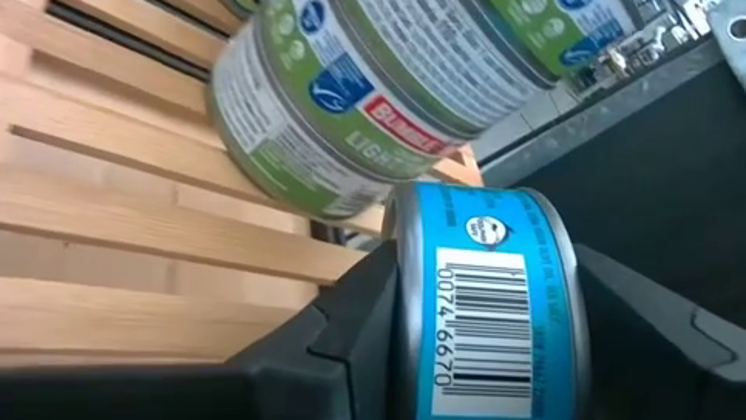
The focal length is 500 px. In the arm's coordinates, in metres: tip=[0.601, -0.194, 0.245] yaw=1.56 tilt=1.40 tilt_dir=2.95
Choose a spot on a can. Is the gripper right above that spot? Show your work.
Can: at (490, 371)
Where the gripper would land: (485, 260)
Gap right in the image ≈ -0.006 m
Gap up in the image ≈ -0.032 m
Image right, in the arm's axes = (cos(yaw), sin(yaw)) = (cos(1.56), sin(1.56)) = (0.011, 1.000)
Image up, in the arm's axes = (-sin(yaw), cos(yaw)) = (-1.000, 0.011)
Move = gap right · image right + gap up · image up = -0.006 · (0.011, 1.000) + (-0.032) · (-1.000, 0.011) = (0.032, -0.006) m
New position = tip + move = (0.601, -0.194) + (0.032, -0.006) = (0.633, -0.200) m
Length of the move = √(0.032² + (-0.006)²) = 0.033 m
Lined up (within 0.02 m)? 0.033 ≥ 0.02, so no
